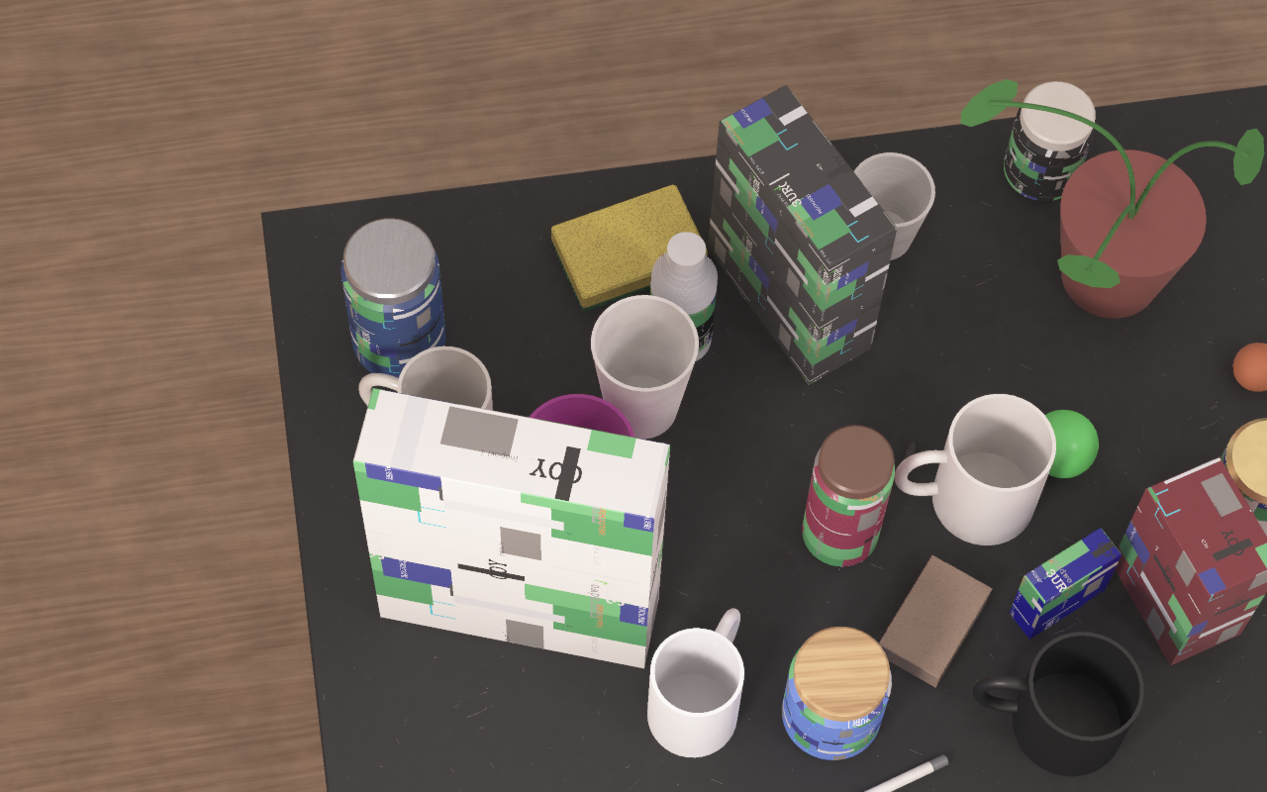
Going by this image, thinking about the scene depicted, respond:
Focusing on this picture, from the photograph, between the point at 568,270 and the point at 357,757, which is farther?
the point at 568,270

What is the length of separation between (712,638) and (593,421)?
0.22m

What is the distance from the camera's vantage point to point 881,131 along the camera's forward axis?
124.65 inches

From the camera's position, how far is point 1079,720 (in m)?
2.10

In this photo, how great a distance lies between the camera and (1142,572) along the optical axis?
82.98 inches

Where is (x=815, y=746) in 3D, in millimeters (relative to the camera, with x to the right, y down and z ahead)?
(137, 265, 2067)

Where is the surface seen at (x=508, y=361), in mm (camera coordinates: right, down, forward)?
(-102, -28, 2233)

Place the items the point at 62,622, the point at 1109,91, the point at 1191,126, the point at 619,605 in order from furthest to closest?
the point at 1109,91
the point at 62,622
the point at 1191,126
the point at 619,605

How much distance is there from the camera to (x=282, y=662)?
2870 millimetres

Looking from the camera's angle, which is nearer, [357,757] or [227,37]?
[357,757]

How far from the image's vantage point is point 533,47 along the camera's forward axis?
320.6 cm

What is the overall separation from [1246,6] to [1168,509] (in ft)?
4.53

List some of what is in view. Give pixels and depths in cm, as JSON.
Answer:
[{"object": "box", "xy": [1064, 583], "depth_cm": 207.2}]

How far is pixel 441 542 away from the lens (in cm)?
196.8

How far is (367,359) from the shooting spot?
220.1 centimetres

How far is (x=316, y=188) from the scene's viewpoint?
311.8 cm

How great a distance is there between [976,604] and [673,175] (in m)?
0.46
